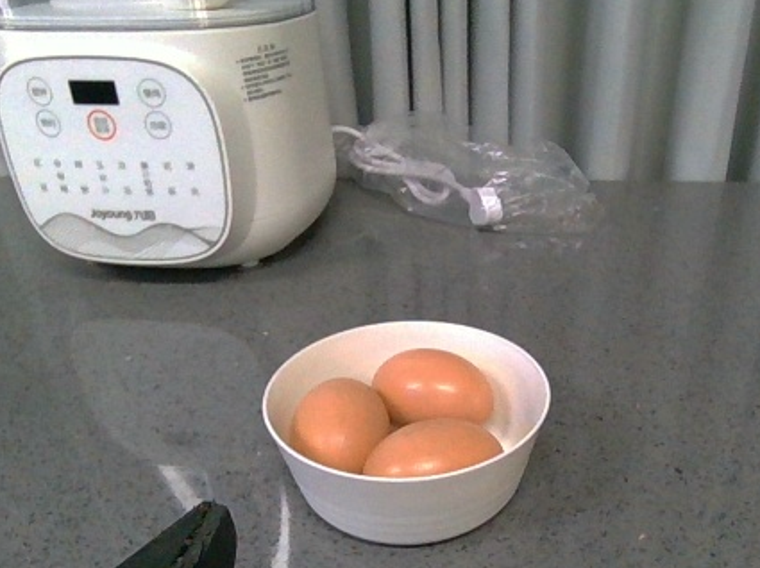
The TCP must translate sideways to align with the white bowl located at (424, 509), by 18 mm to the left.
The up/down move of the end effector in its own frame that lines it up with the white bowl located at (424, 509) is 106 mm down.
